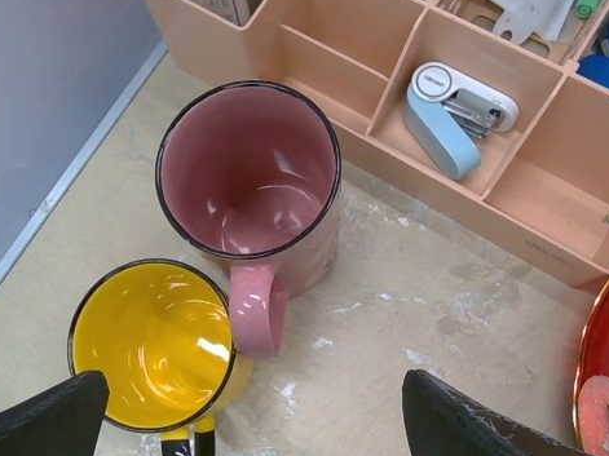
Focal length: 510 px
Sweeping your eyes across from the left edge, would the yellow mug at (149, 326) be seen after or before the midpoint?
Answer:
Before.
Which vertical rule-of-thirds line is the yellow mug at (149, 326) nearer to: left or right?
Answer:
Left.
